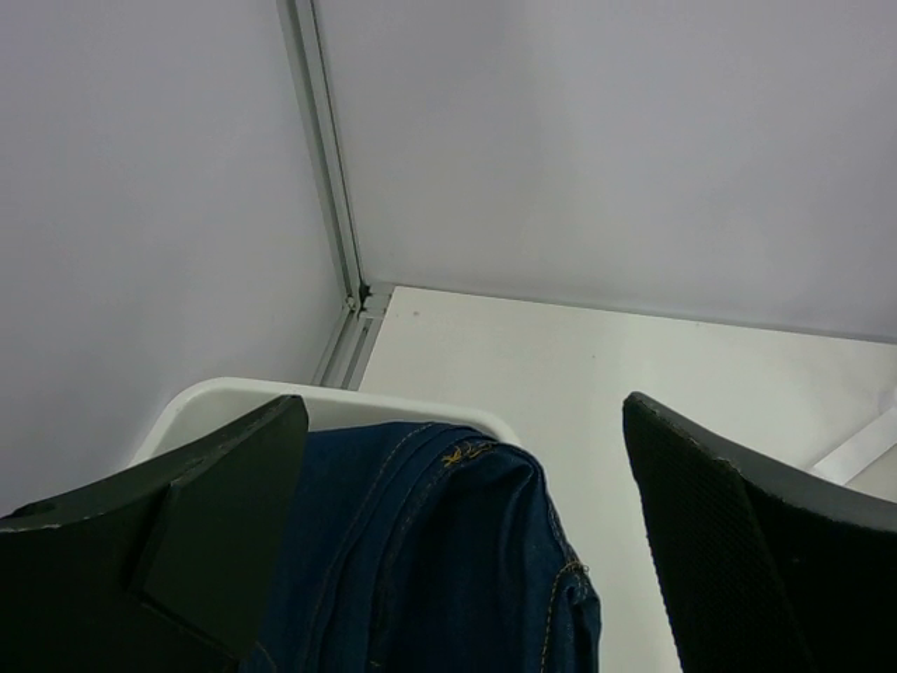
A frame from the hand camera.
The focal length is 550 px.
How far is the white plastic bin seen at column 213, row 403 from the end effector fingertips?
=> 34.9 centimeters.
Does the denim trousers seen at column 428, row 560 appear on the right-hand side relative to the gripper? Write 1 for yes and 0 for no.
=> 0
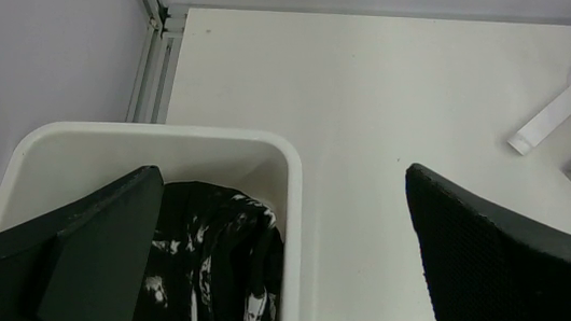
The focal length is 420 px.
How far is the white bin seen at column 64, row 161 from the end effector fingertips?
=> 36.1 centimeters.
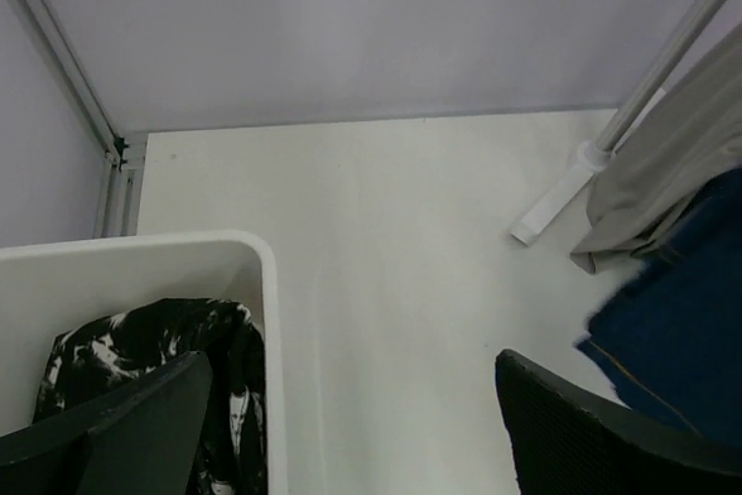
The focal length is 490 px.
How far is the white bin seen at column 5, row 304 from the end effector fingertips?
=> 42.4 centimeters.
